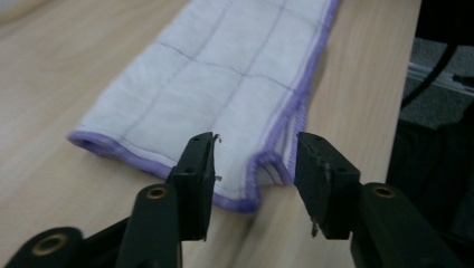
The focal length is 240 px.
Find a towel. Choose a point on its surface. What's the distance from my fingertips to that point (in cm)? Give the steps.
Where the fingertips would meet: at (257, 150), depth ≈ 11.4 cm
Towel: at (218, 79), depth ≈ 18.9 cm
Forward = object depth - fingertip depth = 18.9 - 11.4 = 7.5 cm
Right of the fingertips ≈ -2.4 cm
Down from the fingertips ≈ -5.0 cm
Distance = √(forward² + right² + down²) = √(7.5² + (-2.4)² + (-5.0)²) = 9.3 cm
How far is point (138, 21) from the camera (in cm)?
22.8
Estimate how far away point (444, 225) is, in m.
0.22
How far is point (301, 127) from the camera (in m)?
0.17
